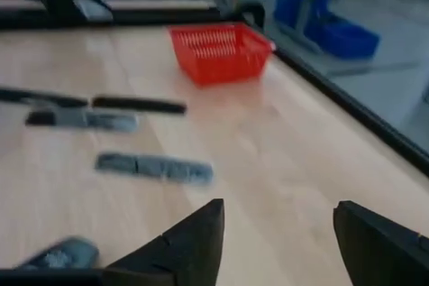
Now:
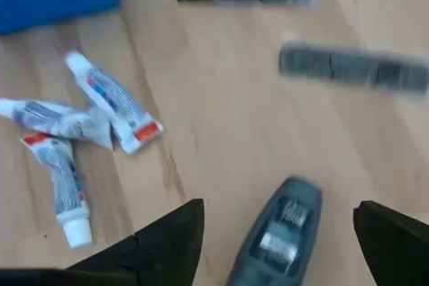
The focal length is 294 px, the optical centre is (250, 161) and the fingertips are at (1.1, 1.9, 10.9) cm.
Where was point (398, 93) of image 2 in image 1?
[186, 182]
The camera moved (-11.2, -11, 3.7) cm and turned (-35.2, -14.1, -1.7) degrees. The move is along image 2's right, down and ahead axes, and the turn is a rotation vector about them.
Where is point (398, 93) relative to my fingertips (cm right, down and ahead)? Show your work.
In image 1: (186, 182)
Lens distortion: small
Corrected for the turn = (186, 182) rotated by (35.2, 14.1, 1.7) degrees = (260, -17)
Parallax in x = 260 - 398 = -138 px
Pixels from centre = 260 - 250 = 10 px
Depth = (focal length × move right - pixels from centre × move ahead) / parallax = (294 × (-11.2) - 10 × 3.7) / (-138) = (-3292.8 - 37) / (-138) = -3329.8 / (-138) = 24.1 cm
Right of the camera ≈ 12.3 cm
Down from the camera ≈ -5.6 cm
From the fingertips = (right, down, depth) - fingertips = (12.3, -5.6, 24.1) - (1.1, 1.9, 10.9) = (11.2, -7.5, 13.2) cm
Between the fingers? no
